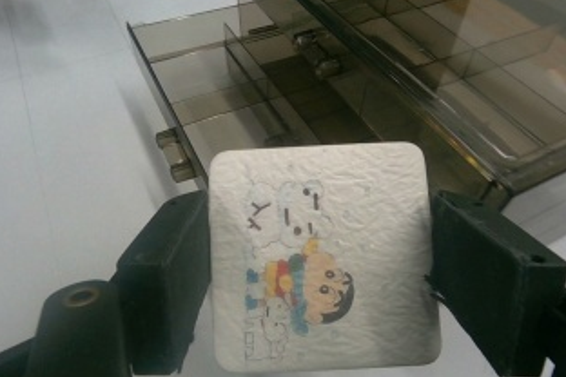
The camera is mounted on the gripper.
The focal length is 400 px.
[request] How wide does the white card at 325,305 measure? Reply in plain English.
[reply] Just about 2 inches.
[request] Depth of the white card at 325,305 from the viewer? Reply in plain English.
[reply] I'd say 3 inches.
